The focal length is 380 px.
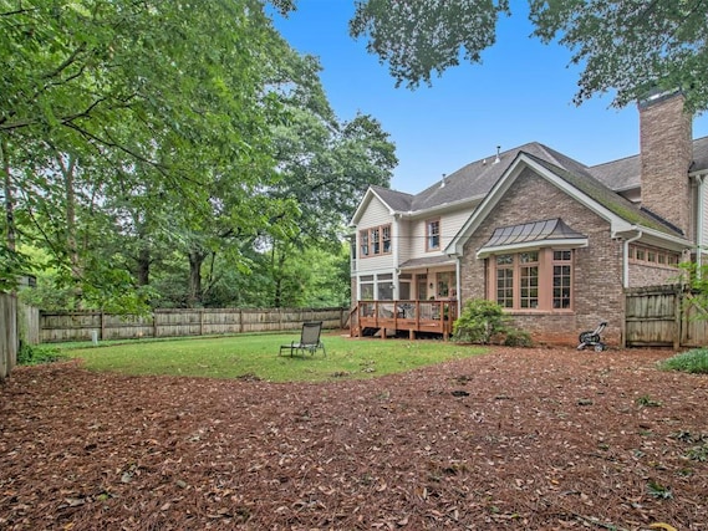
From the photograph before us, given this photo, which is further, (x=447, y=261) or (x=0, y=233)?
(x=447, y=261)

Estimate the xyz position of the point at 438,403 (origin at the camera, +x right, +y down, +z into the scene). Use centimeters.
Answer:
(106, 173, 467)

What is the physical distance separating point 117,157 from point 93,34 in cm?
259

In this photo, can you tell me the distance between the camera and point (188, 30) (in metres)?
4.44

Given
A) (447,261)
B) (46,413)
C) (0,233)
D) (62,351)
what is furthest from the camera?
(447,261)

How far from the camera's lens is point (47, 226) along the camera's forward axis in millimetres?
6138

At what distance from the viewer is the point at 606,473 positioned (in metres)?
2.76

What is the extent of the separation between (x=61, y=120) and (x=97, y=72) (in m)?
1.12

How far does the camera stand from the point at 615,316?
10.2 m

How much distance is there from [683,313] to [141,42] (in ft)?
40.1

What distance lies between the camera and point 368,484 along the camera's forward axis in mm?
2806

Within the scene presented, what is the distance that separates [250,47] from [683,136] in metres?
15.2

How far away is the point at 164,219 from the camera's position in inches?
286

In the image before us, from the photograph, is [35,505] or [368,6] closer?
[35,505]

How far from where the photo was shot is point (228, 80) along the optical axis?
590 centimetres

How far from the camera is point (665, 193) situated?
13345mm

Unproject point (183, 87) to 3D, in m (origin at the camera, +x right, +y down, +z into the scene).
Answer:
(-2.00, -2.10, 4.55)

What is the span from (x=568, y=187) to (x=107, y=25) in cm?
1166

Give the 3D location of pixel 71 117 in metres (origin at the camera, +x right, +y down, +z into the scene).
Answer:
(-3.26, -1.72, 4.52)

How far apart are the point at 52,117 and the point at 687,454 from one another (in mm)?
6412

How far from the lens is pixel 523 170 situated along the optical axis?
12682 millimetres

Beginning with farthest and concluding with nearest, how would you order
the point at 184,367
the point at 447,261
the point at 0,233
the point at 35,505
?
the point at 447,261 → the point at 184,367 → the point at 0,233 → the point at 35,505

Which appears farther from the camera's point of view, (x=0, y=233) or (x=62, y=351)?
(x=62, y=351)
